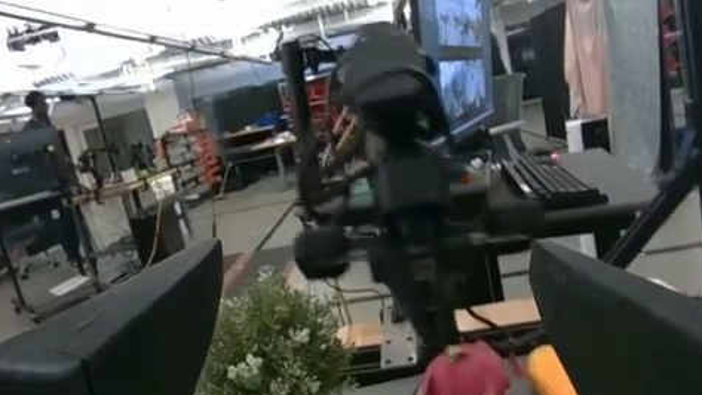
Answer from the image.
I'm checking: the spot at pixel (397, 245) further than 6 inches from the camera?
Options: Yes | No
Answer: Yes
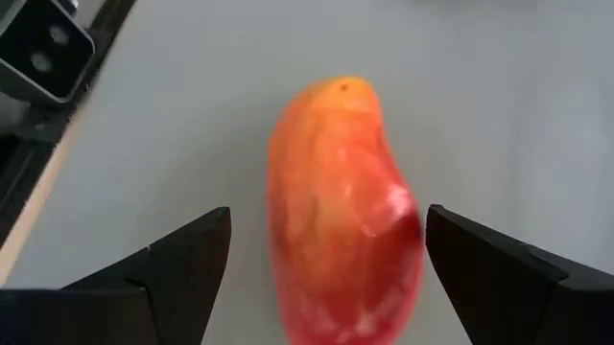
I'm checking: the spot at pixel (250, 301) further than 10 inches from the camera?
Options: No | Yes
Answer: No
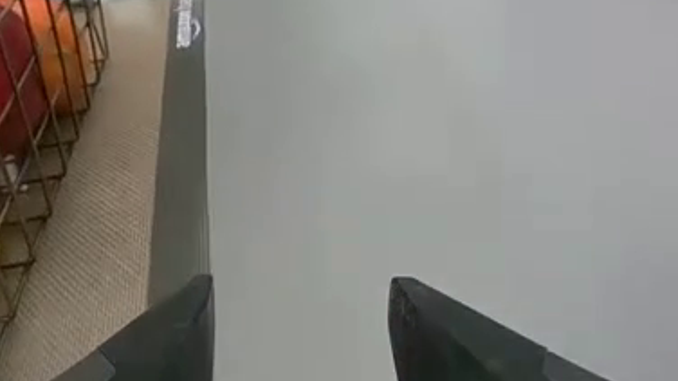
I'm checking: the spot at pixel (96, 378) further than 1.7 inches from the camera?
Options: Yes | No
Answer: Yes
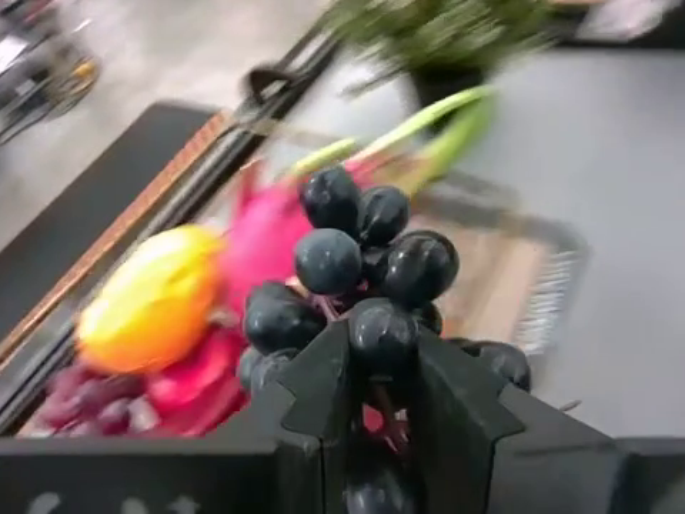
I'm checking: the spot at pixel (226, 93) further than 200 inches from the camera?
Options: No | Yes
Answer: No
